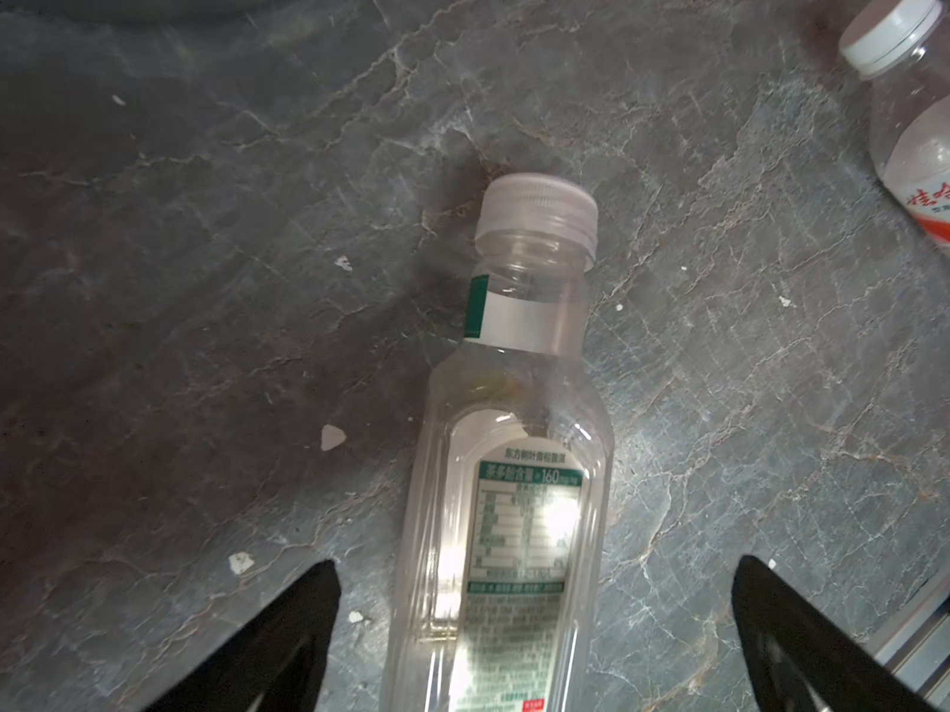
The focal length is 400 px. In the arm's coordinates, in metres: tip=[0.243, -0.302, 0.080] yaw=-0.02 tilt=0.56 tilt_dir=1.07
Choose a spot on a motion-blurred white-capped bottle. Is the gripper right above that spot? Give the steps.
Motion-blurred white-capped bottle: pixel (502, 540)
Where the gripper would land: (520, 563)
Gap right in the picture ≈ -0.005 m
Gap up in the picture ≈ 0.007 m
Picture right, in the arm's axes = (cos(yaw), sin(yaw)) = (cos(-0.02), sin(-0.02)) = (1.000, -0.020)
Picture up, in the arm's axes = (-sin(yaw), cos(yaw)) = (0.020, 1.000)
Move = gap right × picture right + gap up × picture up = -0.005 × (1.000, -0.020) + 0.007 × (0.020, 1.000) = (-0.005, 0.007) m
Target = tip + move = (0.243, -0.302) + (-0.005, 0.007) = (0.238, -0.295) m
Distance to move = √((-0.005)² + 0.007²) = 0.009 m
Lined up (within 0.02 m)? 0.009 < 0.02, so yes
